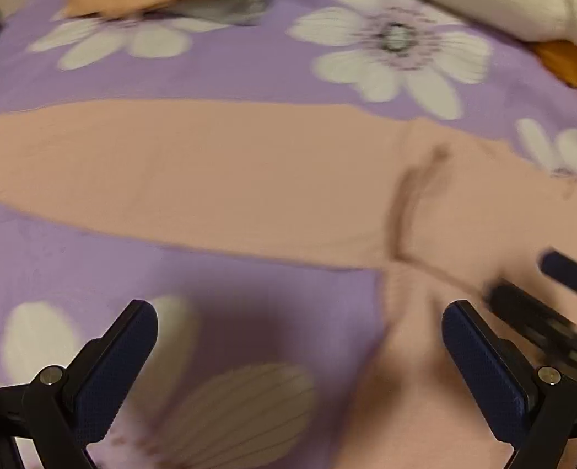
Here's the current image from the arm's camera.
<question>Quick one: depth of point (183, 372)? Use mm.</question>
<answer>173mm</answer>
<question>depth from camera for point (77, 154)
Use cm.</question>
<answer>22.2cm</answer>
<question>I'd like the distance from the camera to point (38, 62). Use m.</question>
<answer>0.258m</answer>
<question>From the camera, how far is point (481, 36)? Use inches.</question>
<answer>13.0in</answer>
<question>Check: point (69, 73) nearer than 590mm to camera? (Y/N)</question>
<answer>Y</answer>
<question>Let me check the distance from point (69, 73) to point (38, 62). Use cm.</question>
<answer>5.9cm</answer>
